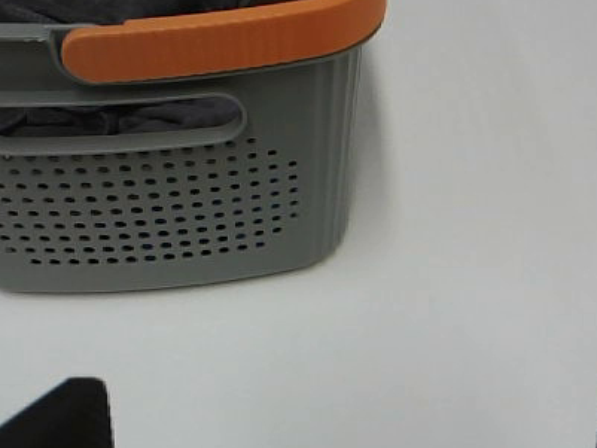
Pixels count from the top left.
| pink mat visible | No |
| depth at the grey perforated basket near (134,207) | 15 inches |
